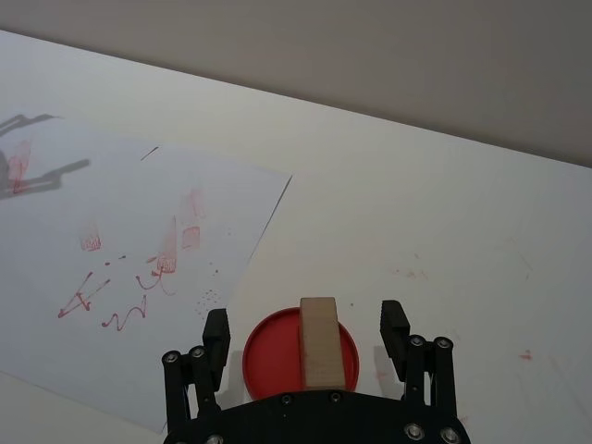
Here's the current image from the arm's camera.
Length of the straight line joining the surface at (201, 215) and the surface at (104, 322)?
(a) 6.8 cm
(b) 14.2 cm
(c) 9.8 cm
c
the surface at (283, 177) vs the surface at (104, 322), which is further away
(a) the surface at (104, 322)
(b) the surface at (283, 177)
b
What's the camera depth reading for the surface at (274, 44)?
(a) 36.9 cm
(b) 8.2 cm
(c) 22.3 cm
(d) 13.5 cm
a
For this image, determine the depth of the surface at (201, 215).
(a) 49.8 cm
(b) 28.0 cm
b
Based on this photo, what's the distance between the surface at (228, 111) and the surface at (26, 45)?
(a) 110.8 cm
(b) 26.3 cm
(c) 54.0 cm
b
Is the surface at (26, 45) less than 90 cm out from the lens?
(a) Yes
(b) No
a
What depth would a depth sensor at the camera report for the surface at (21, 64)?
(a) 38.4 cm
(b) 18.6 cm
(c) 163.7 cm
(d) 79.3 cm
a
what is distance of the surface at (228, 111) to the camera
(a) 60.9 cm
(b) 34.9 cm
(c) 20.0 cm
(d) 11.5 cm
b
